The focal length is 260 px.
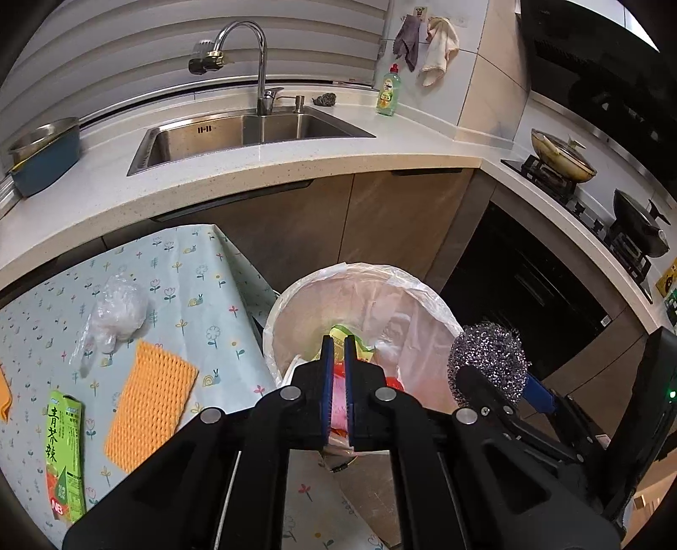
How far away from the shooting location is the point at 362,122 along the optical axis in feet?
2.285

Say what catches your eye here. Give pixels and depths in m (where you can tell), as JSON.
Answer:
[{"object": "orange foam net", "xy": [150, 406]}, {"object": "crumpled clear plastic bag", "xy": [116, 313]}, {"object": "floral cloth", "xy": [203, 271], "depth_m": 0.297}, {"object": "dish soap bottle", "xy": [388, 91], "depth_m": 0.793}, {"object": "green snack packet", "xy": [64, 457]}, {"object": "white-lined trash bin", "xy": [296, 305], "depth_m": 0.335}]

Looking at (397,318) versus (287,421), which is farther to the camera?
(397,318)

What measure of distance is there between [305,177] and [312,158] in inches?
1.46

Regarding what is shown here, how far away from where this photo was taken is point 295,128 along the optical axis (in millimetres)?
778

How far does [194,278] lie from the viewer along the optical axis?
28.7 cm

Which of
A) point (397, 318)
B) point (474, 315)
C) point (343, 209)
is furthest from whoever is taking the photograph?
point (474, 315)

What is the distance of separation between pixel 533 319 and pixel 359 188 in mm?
737

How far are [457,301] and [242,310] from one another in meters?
0.964

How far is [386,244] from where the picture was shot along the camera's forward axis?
771 millimetres

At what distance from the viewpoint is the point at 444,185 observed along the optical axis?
28.29 inches

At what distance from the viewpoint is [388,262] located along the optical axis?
85.5 centimetres

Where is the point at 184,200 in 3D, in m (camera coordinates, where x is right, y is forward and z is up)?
(-0.241, 0.343, 0.115)

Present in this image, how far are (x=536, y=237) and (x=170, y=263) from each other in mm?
913

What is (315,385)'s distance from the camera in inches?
3.43

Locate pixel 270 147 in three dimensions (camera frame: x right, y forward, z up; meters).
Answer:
(-0.131, 0.443, 0.241)

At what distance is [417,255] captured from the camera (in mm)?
937

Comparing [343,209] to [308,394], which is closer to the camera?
[308,394]
